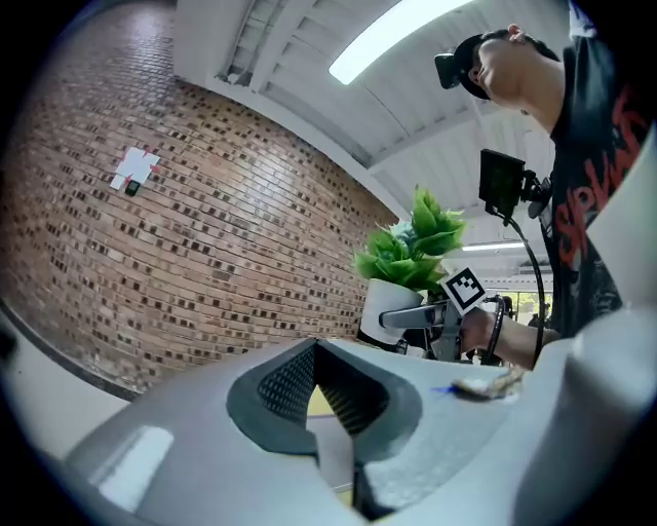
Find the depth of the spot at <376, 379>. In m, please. 0.057 m
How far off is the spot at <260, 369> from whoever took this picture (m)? 0.060 m
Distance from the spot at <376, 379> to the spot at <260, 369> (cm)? 5.3 cm
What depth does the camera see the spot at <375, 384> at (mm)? 56 mm
